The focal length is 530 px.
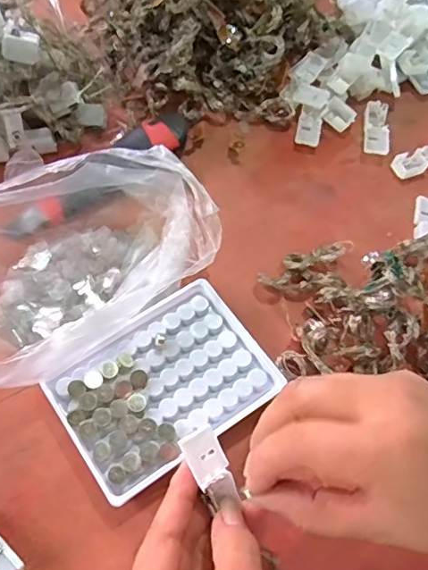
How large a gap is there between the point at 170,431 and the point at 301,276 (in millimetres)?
154

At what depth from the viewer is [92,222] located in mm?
404

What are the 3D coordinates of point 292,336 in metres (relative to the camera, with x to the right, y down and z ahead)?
(0.054, 0.036, 0.374)

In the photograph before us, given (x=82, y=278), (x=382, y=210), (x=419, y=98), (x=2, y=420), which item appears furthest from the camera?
(x=419, y=98)

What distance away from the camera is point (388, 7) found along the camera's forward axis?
19.87 inches

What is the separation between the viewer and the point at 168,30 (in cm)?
45.9

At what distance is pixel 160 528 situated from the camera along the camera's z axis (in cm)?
25.8

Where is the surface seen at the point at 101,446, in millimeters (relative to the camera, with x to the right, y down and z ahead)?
(-67, 96, 308)

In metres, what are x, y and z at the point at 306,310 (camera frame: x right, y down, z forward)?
(0.065, 0.019, 0.384)

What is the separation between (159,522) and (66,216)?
0.236m

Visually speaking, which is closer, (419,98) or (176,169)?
(176,169)

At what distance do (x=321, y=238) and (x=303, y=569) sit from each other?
0.760ft

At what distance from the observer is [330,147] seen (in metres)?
0.465

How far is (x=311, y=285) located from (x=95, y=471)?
19.4cm

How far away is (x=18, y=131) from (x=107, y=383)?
21.0cm

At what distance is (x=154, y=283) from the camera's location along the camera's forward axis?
344 mm

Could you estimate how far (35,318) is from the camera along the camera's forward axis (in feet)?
1.167

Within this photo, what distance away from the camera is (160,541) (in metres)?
0.254

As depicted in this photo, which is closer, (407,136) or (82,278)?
(82,278)

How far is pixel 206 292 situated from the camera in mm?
366

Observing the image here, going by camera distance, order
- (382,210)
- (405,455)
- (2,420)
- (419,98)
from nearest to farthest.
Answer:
(405,455) < (2,420) < (382,210) < (419,98)

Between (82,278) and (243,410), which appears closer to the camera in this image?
(243,410)

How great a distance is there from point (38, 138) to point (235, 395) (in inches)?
10.02
